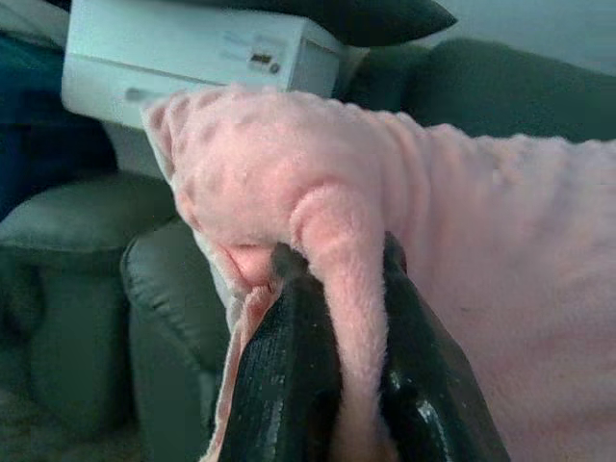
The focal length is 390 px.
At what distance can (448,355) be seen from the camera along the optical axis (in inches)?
2.37

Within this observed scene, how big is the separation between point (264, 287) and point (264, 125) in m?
0.044

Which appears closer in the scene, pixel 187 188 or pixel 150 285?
pixel 187 188

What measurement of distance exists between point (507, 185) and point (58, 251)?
0.611 meters

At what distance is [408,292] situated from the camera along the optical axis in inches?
2.59

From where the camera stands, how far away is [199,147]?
12.0cm

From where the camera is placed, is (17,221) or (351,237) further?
(17,221)

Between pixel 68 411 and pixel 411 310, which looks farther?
pixel 68 411

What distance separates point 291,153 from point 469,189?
7.7cm

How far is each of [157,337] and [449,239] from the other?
1.543 feet

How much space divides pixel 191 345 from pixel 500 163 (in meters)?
0.425

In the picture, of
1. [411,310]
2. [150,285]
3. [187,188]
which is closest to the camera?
[411,310]

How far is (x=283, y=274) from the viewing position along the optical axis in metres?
0.073

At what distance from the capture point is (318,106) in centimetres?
12.4

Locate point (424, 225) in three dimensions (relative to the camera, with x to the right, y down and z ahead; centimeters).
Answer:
(3.5, -0.2, 12.1)

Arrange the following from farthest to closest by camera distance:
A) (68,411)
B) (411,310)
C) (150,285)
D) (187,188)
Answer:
1. (68,411)
2. (150,285)
3. (187,188)
4. (411,310)

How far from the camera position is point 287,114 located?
0.360 ft

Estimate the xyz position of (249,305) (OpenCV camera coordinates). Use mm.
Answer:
(-16, 20, 102)

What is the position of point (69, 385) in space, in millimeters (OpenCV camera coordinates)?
(-511, 328, 816)

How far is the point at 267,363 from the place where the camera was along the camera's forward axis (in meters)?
0.060

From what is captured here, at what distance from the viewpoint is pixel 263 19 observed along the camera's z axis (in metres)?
0.545

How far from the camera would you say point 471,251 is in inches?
4.76

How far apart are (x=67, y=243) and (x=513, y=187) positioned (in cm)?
59.9
